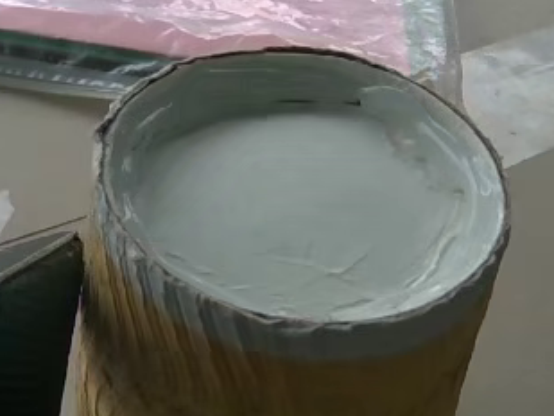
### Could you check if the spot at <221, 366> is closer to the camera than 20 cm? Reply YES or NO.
YES

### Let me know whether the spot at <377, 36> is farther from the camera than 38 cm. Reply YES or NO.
NO

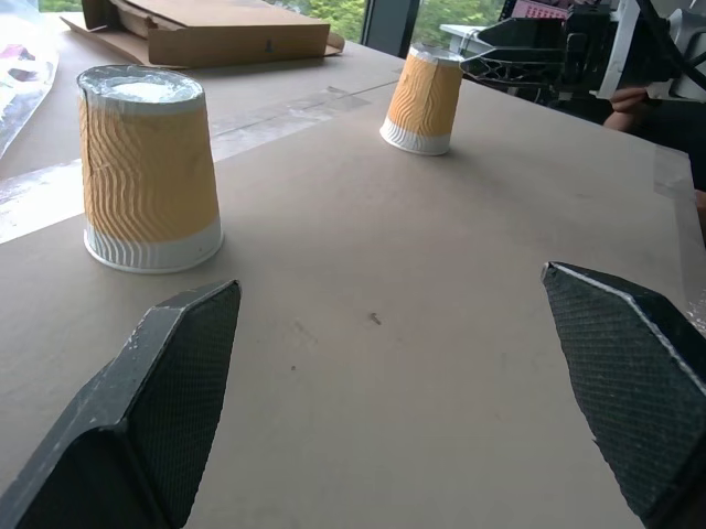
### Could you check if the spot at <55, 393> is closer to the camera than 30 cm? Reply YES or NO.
YES

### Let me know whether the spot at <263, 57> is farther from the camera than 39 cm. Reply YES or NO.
YES

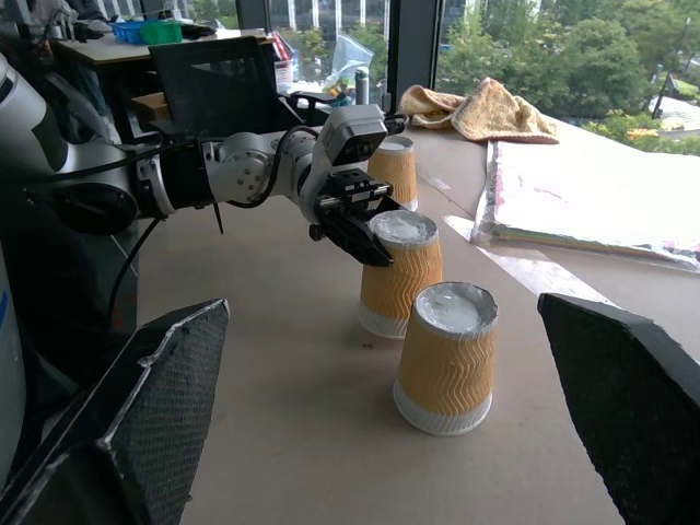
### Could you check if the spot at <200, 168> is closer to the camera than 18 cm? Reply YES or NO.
NO

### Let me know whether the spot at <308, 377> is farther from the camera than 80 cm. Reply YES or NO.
NO

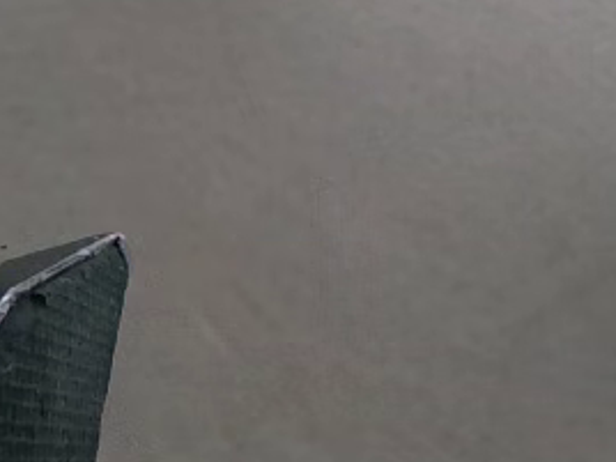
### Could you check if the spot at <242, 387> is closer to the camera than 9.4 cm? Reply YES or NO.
NO

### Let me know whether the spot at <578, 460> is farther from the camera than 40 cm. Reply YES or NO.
NO

